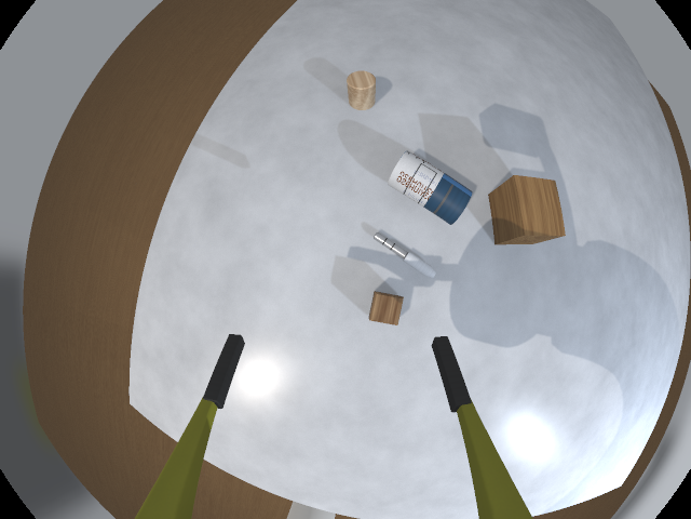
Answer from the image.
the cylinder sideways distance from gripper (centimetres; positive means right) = 1.8
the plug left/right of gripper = right
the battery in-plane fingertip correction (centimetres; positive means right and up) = 6.6, 4.7
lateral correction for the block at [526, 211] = right
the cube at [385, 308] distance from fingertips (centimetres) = 7.4
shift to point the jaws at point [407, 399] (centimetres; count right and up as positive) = 5.7, -10.9
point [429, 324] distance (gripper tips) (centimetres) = 11.1
